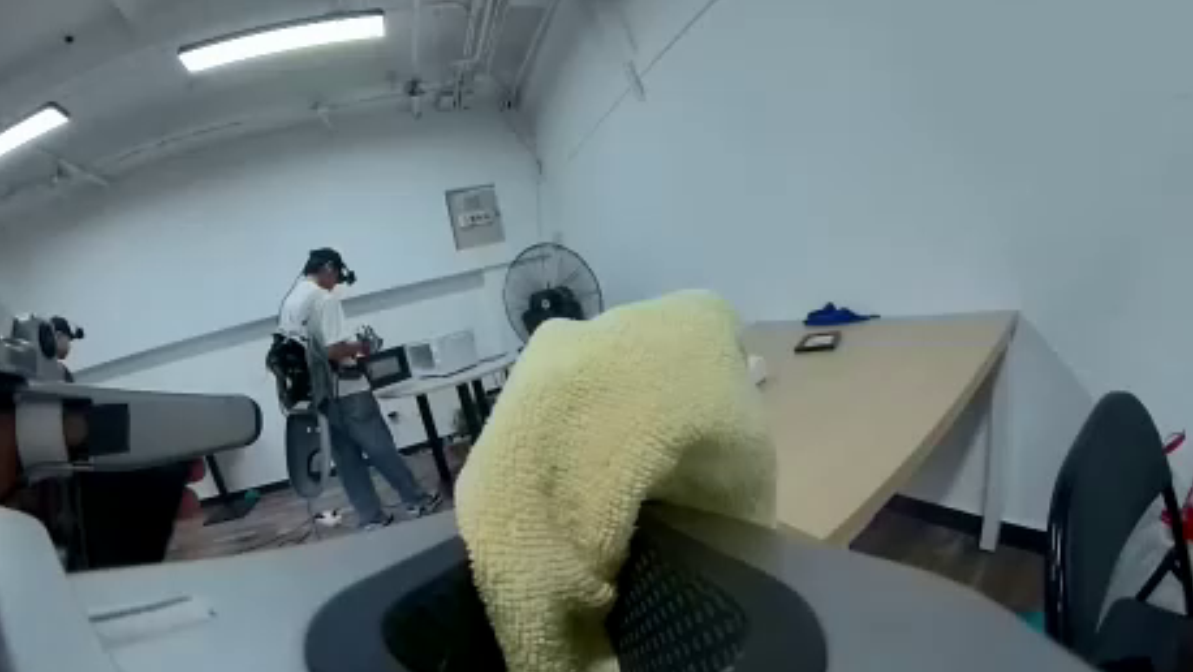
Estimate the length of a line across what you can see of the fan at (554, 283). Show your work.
True size ≈ 65.7 cm
Endpoints: (505, 300), (591, 271)
Apparent size = √((591 - 505)² + (300 - 271)²) = 91 px
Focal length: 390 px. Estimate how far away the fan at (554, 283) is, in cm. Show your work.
Depth = focal length · true size / apparent size = 390 · 65.7 / 91 = 281.6 cm
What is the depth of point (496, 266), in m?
3.554
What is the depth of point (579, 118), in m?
2.705
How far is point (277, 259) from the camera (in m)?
2.797
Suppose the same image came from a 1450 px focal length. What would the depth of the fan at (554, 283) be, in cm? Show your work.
Depth = focal length · true size / apparent size = 1450 · 65.7 / 91 = 1046.9 cm
